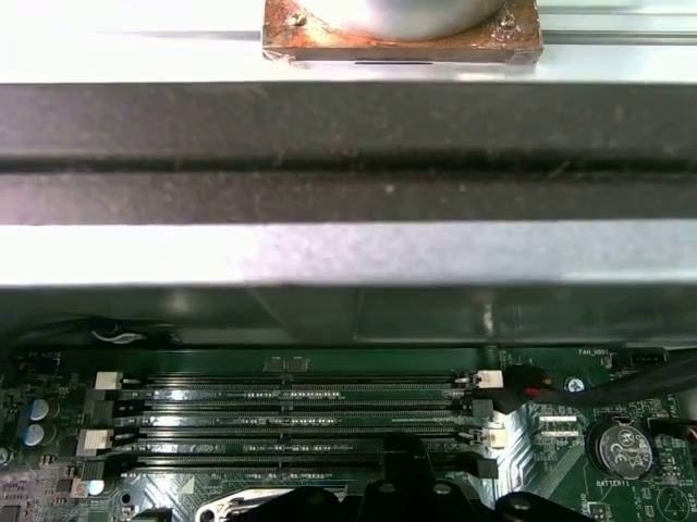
What depth would a depth sensor at the camera report for pixel column 70, row 373?

0.175m

Tell me the distance from the viewpoint to pixel column 487, row 454.

0.166m

From where this photo was taken, how far away is pixel column 675, row 486?

0.167m

Using depth, how far is pixel column 70, row 373 from pixel column 64, row 350?

0.010m

At what distance from the camera does pixel column 64, row 350 appear?

0.178m

From where this photo was taken, how far away is pixel column 624, row 447?

0.165m

Give me the depth of pixel column 474, row 253.

0.036m

Depth to pixel column 206, row 21, please.

0.252m

